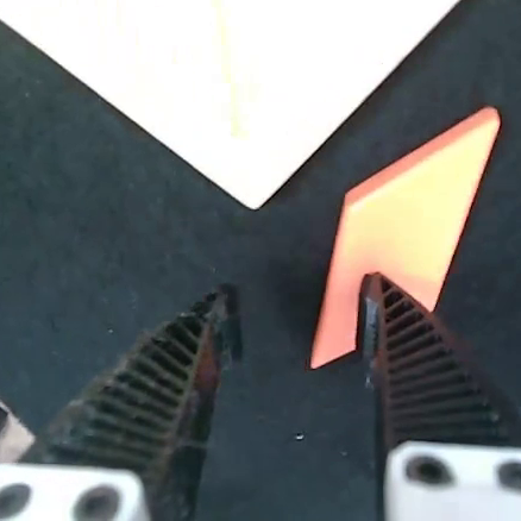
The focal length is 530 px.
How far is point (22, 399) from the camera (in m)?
0.166
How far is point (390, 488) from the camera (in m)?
0.074
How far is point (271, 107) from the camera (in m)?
0.114
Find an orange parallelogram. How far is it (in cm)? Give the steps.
Position in the image: (402, 218)
Opposite edges: (342, 215), (453, 255)
Size in pixels = √((453 - 342)² + (255 - 215)²) = 118 px
Physical size ≈ 2.9 cm
Depth = focal length × physical size / size in pixels = 530 × 2.9 / 118 = 13.0 cm
